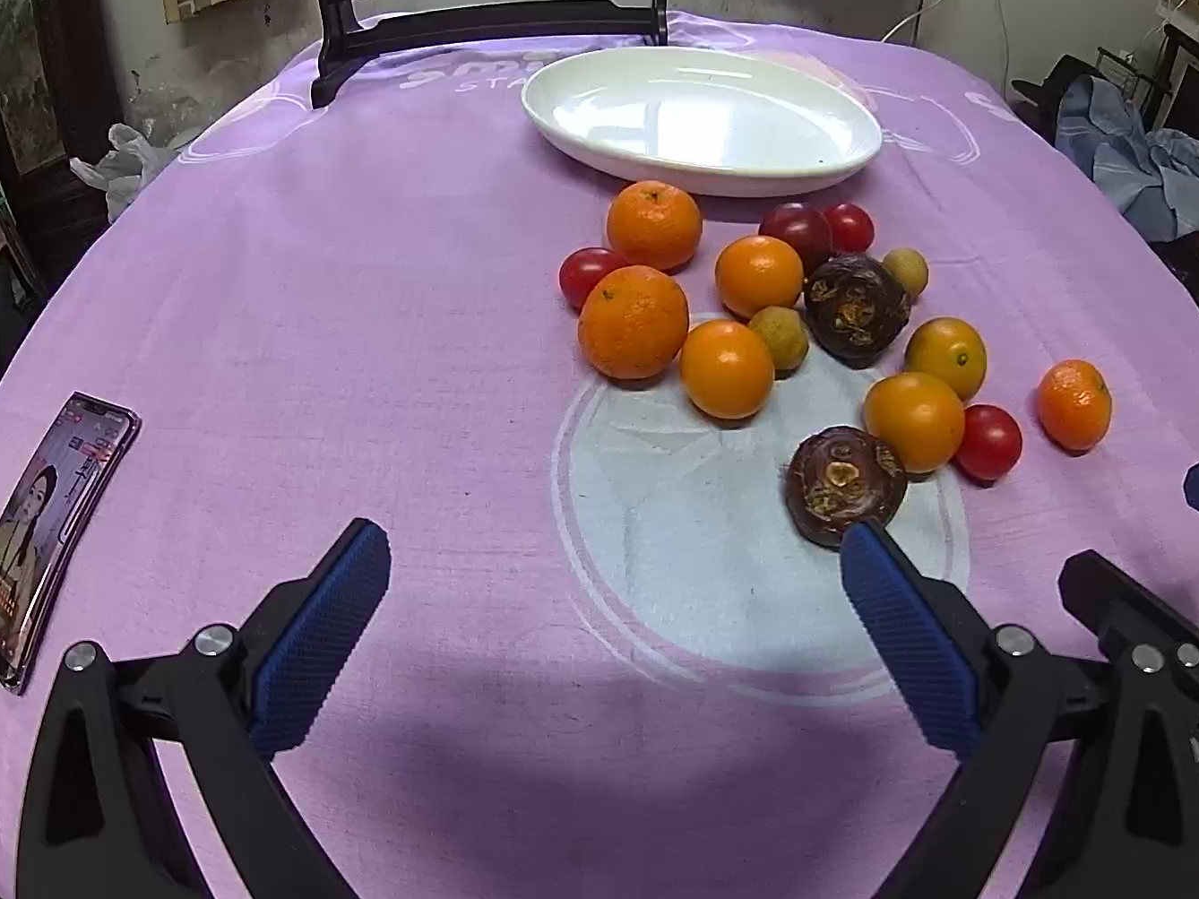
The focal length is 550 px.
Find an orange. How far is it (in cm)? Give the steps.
Pixel: (634, 313)
Edges: (603, 374), (663, 273)
Size in pixels = sqrt((663 - 603)^2 + (374 - 273)^2) = 117 px
Real size ≈ 4.5 cm
Distance from the camera = focal length * real size / size in pixels = 550 * 4.5 / 117 = 21.2 cm
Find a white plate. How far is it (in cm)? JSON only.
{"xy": [694, 118], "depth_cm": 38.2}
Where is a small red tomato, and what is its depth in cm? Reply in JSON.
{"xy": [987, 454], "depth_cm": 17.4}
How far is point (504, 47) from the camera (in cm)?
50.8
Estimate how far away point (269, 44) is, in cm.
93.5
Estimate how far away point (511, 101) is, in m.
0.401
